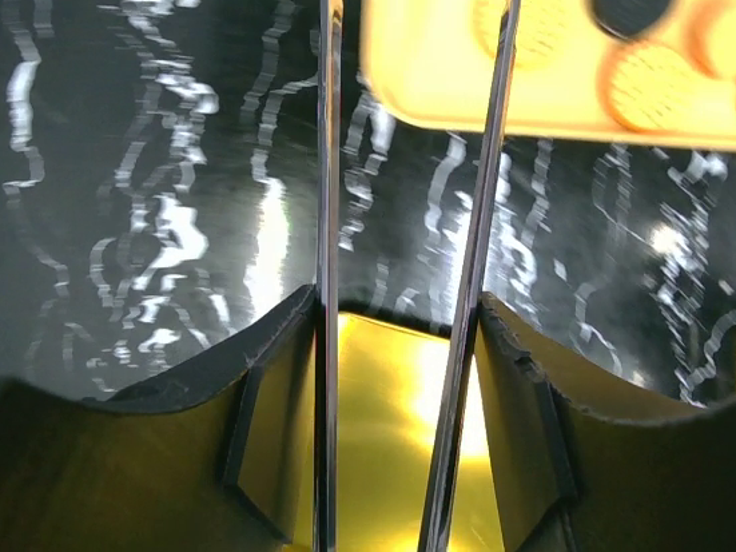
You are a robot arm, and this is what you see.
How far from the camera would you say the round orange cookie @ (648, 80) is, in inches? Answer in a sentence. The round orange cookie @ (648, 80) sits 11.0 inches from the camera.
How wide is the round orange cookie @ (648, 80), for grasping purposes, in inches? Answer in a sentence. The round orange cookie @ (648, 80) is approximately 2.0 inches in width.
